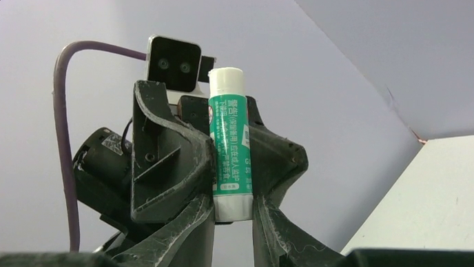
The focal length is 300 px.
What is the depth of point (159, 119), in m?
0.17
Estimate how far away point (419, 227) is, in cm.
59.6
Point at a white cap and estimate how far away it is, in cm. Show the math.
Location: (226, 77)
Endpoints: (209, 82), (244, 81)
Span in pixels = √((244 − 209)² + (82 − 81)²) = 35 px
Physical span ≈ 1.7 cm
Depth = focal length × physical span / span in pixels = 300 × 1.7 / 35 = 14.6 cm
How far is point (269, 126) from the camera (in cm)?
74.0
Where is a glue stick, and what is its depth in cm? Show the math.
Location: (228, 108)
Endpoints: (226, 67), (234, 221)
Span in pixels = √((234 − 226)² + (221 − 67)²) = 154 px
Physical span ≈ 7.4 cm
Depth = focal length × physical span / span in pixels = 300 × 7.4 / 154 = 14.4 cm
